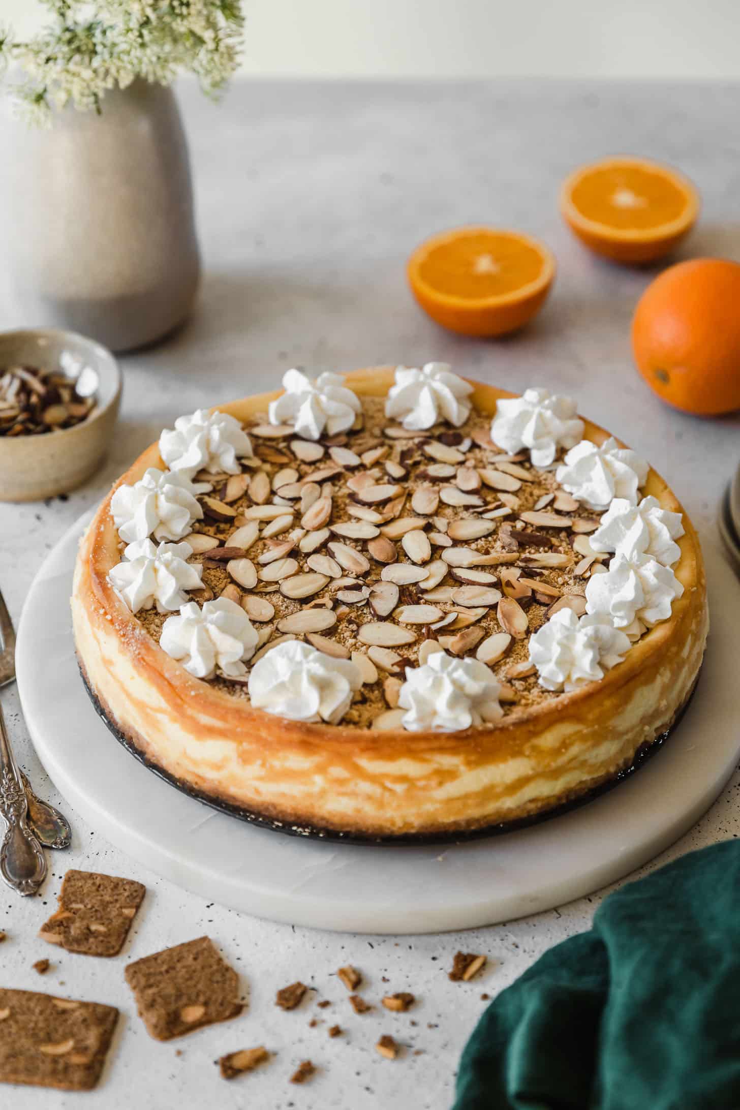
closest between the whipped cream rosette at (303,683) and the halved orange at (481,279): the whipped cream rosette
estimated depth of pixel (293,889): 630mm
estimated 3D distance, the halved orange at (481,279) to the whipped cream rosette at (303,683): 348mm
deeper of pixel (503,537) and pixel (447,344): pixel (447,344)
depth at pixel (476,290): 903mm
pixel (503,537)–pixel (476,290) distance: 238mm
